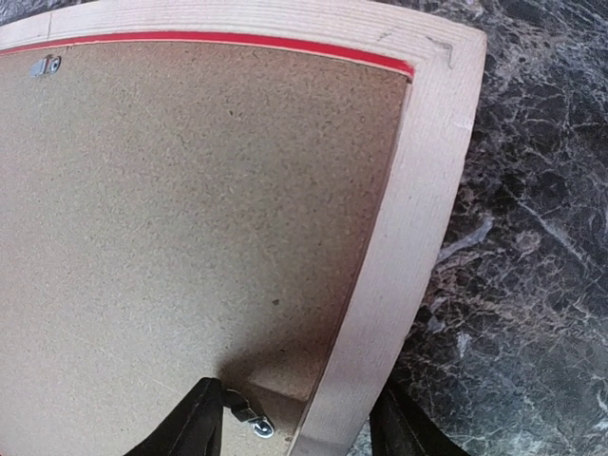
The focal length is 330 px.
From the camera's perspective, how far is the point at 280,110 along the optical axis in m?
0.08

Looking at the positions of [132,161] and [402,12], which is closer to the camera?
[402,12]

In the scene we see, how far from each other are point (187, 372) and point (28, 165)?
0.364 feet

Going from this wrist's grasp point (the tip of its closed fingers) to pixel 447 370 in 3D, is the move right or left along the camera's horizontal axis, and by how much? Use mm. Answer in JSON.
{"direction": "right", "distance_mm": 48}

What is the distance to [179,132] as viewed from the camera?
89 millimetres

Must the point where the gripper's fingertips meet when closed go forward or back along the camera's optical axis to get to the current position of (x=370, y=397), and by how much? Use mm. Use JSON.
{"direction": "back", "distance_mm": 17}

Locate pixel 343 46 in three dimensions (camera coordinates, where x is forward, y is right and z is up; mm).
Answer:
(68, 11, 43)

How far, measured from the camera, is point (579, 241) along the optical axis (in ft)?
0.24

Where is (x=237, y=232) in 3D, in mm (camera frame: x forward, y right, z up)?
(89, -16, -1)

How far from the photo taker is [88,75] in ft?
0.31

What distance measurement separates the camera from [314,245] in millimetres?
85

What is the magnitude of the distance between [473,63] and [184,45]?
8.1cm

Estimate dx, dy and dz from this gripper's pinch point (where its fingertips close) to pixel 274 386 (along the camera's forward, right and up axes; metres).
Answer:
(-0.001, -0.007, 0.004)

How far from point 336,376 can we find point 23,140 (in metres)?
0.16

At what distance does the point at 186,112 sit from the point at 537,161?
0.10 m

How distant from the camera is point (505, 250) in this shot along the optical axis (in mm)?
81

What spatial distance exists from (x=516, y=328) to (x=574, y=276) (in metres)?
0.03

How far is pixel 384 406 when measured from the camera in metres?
0.08

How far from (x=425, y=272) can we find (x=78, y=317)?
12.6 cm

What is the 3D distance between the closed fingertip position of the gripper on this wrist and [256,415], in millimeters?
16

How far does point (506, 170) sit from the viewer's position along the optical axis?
0.08 meters

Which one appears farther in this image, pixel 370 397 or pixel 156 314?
pixel 156 314

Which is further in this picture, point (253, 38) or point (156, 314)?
point (156, 314)

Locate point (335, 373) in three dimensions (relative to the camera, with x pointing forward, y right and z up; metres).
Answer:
(0.078, 0.010, -0.037)

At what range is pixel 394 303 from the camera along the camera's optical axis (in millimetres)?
72
